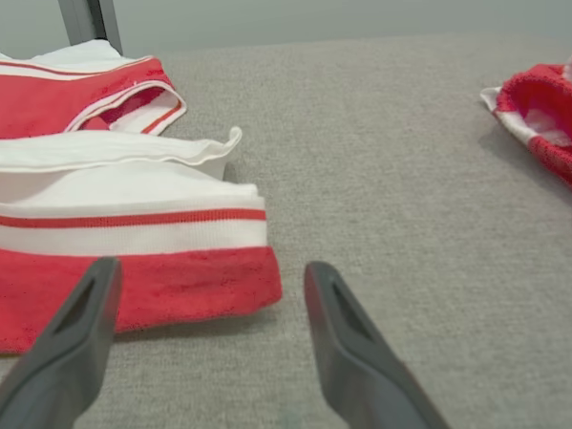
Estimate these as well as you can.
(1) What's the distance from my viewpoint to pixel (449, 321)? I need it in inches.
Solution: The camera is 6.5 in from pixel (449, 321).
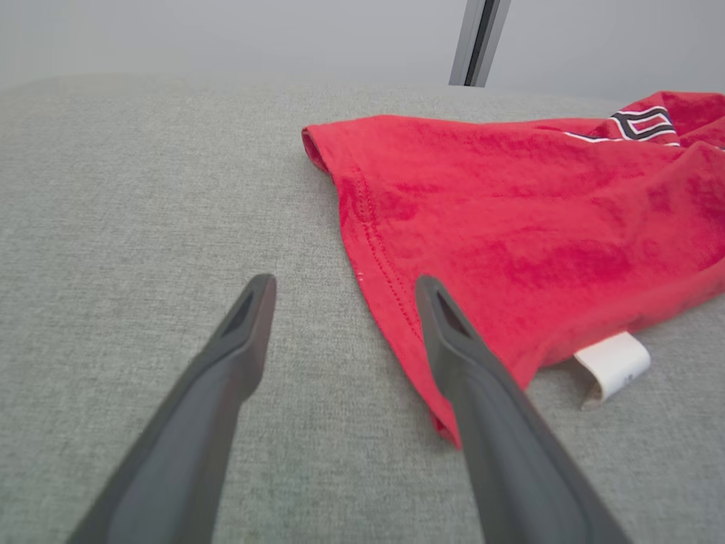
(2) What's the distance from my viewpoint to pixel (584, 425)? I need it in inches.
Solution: The camera is 5.4 in from pixel (584, 425).
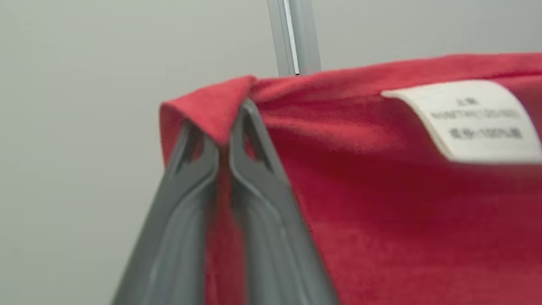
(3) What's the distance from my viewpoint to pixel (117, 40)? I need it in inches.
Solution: The camera is 23.8 in from pixel (117, 40).
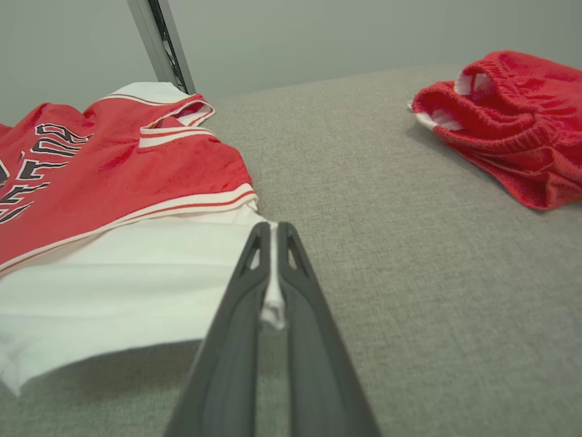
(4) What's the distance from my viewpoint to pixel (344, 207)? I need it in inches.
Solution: The camera is 7.4 in from pixel (344, 207).
